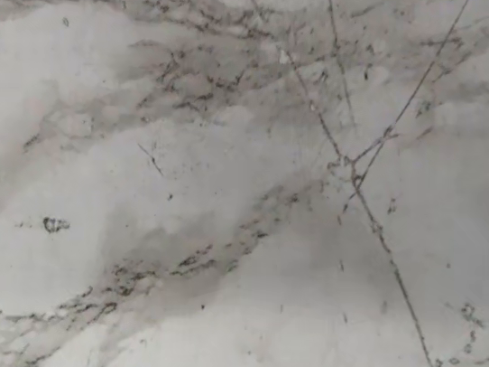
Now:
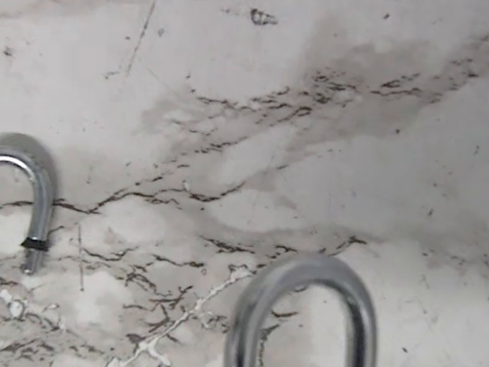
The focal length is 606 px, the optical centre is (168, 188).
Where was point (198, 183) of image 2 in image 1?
out of view
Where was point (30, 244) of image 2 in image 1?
out of view
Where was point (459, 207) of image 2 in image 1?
out of view
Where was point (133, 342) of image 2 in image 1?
out of view
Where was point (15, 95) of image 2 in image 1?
out of view
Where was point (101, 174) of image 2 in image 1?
out of view
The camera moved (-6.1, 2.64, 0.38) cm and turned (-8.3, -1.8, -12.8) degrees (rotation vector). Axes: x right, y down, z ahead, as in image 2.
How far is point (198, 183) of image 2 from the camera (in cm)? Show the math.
In image 1: out of view, so can't triangulate
Estimated depth ~ 19.7 cm
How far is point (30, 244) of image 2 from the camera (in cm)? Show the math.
In image 1: out of view, so can't triangulate
Estimated depth ~ 19.3 cm
